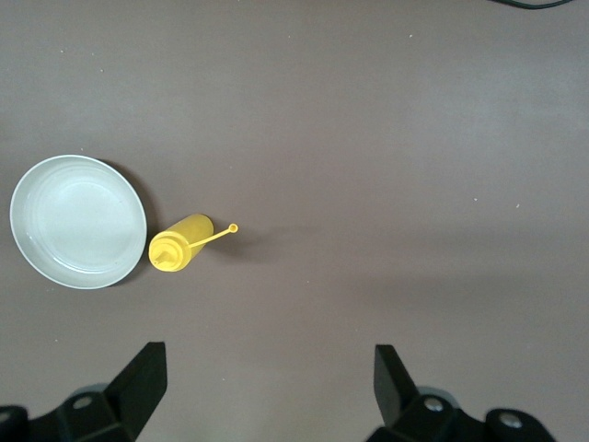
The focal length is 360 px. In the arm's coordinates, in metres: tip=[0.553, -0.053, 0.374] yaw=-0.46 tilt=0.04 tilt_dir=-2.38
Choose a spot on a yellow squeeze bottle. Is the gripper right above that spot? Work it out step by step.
Yellow squeeze bottle: pixel (175, 246)
Where the gripper would land: (290, 223)
Offset right in the picture ~ -0.126 m
Offset up in the picture ~ -0.001 m
Picture right, in the arm's axes = (cos(yaw), sin(yaw)) = (cos(-0.46), sin(-0.46)) = (0.896, -0.444)
Picture up, in the arm's axes = (-sin(yaw), cos(yaw)) = (0.444, 0.896)
Move = offset right * picture right + offset up * picture up = -0.126 * (0.896, -0.444) + (-0.001) * (0.444, 0.896) = (-0.113, 0.055) m
Target = tip + move = (0.553, -0.053) + (-0.113, 0.055) = (0.440, 0.002) m
Length of the move = sqrt((-0.113)**2 + 0.055**2) = 0.126 m
Lined up (within 0.02 m)? 0.126 >= 0.02, so no
